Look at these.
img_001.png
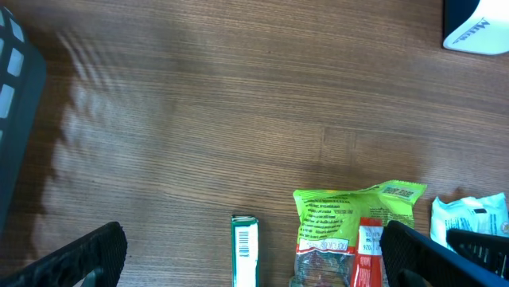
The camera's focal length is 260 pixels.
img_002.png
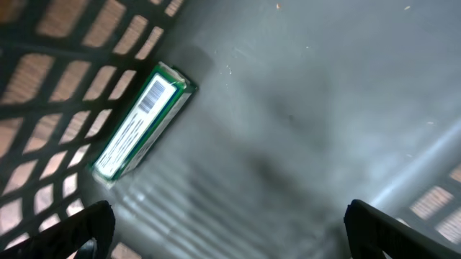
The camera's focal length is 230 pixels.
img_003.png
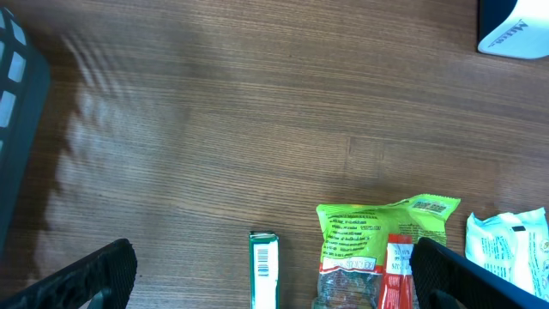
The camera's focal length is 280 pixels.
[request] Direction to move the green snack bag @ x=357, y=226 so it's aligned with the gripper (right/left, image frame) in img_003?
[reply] left
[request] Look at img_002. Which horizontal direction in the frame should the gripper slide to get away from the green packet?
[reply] right
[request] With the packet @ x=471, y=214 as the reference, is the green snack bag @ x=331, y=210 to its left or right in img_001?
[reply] left
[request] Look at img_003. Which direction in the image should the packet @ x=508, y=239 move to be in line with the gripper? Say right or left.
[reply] left
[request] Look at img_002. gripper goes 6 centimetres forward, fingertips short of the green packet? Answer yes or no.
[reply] yes
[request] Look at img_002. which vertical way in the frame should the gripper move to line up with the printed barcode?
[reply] up
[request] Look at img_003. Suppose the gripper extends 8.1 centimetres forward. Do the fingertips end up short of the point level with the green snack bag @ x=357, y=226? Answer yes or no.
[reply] yes
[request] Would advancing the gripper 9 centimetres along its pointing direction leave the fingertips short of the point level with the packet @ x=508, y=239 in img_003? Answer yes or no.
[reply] yes
